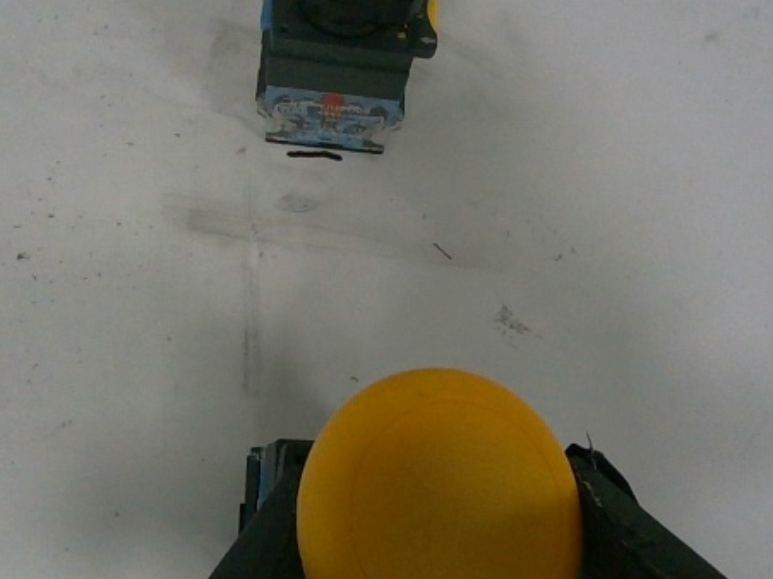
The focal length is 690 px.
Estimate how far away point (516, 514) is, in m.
0.084
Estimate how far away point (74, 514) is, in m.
0.151
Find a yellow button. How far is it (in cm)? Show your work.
Location: (439, 519)
Edge pixels: (299, 525), (580, 525)
Size in pixels = 580 − 299 = 281 px
Actual size ≈ 3.5 cm
Distance from the camera = focal length × actual size / size in pixels = 690 × 3.5 / 281 = 8.6 cm
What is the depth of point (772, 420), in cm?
18.2
